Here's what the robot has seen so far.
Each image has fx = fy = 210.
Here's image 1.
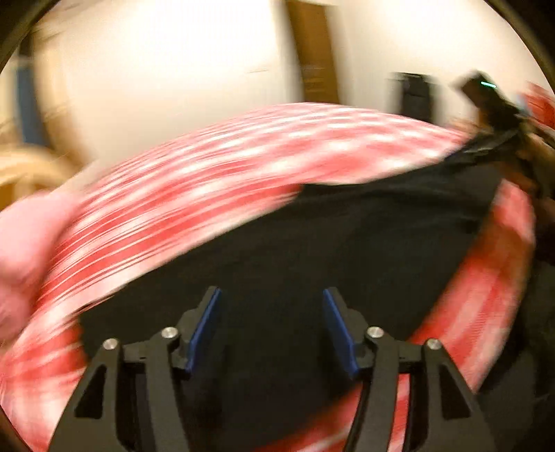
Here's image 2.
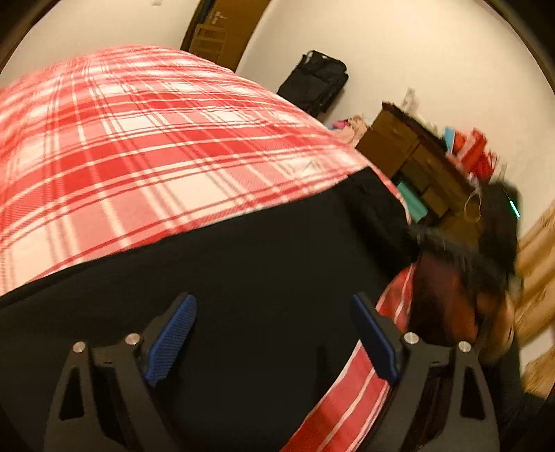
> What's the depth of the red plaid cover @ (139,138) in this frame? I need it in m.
0.203
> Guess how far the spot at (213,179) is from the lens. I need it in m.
0.209
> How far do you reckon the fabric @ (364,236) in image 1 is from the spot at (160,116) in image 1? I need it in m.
2.099
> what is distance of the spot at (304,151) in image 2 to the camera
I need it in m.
0.341
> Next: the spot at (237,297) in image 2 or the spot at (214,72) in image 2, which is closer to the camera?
spot at (237,297) in image 2
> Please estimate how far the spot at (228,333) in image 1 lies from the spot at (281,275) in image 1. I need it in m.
0.069
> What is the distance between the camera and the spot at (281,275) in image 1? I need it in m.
0.186
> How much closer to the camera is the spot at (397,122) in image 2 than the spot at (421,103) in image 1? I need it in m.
0.441
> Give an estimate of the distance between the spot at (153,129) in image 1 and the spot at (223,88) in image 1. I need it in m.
0.815
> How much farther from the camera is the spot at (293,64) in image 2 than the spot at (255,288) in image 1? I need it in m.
1.499
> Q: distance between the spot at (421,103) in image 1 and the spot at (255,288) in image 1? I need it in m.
2.420
